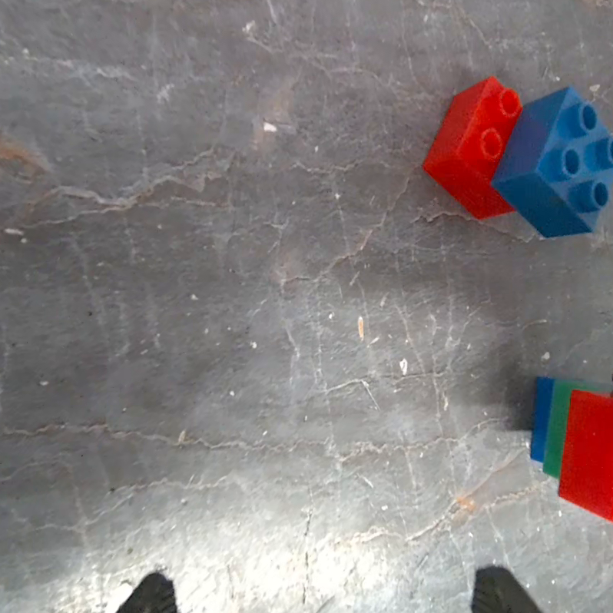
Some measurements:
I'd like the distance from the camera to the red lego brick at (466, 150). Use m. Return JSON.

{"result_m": 0.169}

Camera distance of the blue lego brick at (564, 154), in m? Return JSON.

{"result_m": 0.156}

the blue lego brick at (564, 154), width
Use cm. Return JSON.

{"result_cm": 3.5}

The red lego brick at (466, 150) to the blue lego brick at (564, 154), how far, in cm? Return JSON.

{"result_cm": 2.9}

